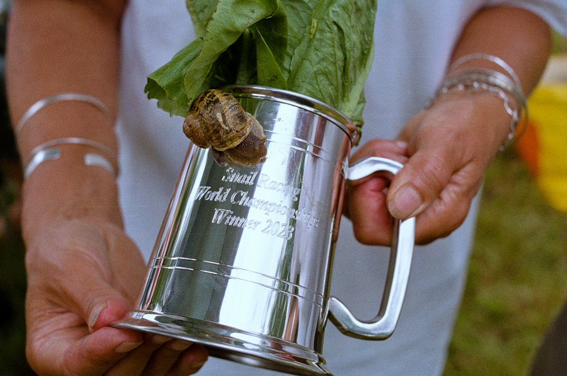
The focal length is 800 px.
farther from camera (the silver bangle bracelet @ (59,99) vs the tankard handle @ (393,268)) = silver bangle bracelet
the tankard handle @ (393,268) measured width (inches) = 1.5
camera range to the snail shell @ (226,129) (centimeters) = 33.0
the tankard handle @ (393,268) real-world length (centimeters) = 8.1
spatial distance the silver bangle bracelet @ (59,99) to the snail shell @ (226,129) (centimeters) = 18.3
